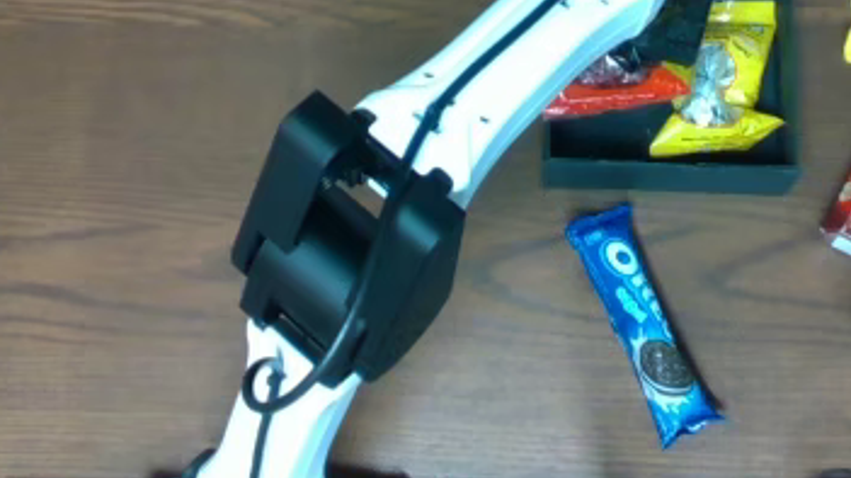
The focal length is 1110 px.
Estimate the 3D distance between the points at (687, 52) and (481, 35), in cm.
26.4
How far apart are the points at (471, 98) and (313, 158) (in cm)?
7.6
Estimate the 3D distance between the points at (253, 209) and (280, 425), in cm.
14.5
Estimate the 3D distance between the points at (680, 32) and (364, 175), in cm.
30.7
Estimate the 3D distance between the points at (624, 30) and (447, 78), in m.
0.112
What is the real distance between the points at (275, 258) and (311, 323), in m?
0.035
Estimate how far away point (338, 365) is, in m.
0.525
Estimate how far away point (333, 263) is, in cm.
51.9
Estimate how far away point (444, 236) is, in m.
0.470
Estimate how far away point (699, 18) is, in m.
0.763
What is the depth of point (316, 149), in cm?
48.2
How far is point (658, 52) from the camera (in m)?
0.759
